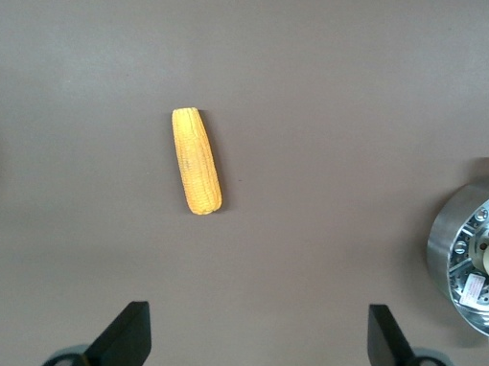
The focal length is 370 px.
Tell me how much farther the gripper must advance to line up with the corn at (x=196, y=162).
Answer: The corn at (x=196, y=162): 35.9 cm.
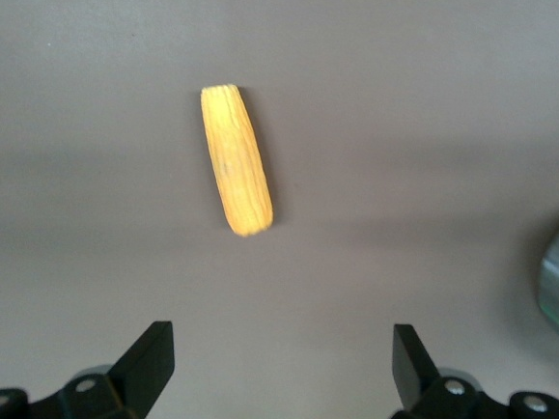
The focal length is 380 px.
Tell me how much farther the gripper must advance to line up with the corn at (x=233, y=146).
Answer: The corn at (x=233, y=146): 21.0 cm.
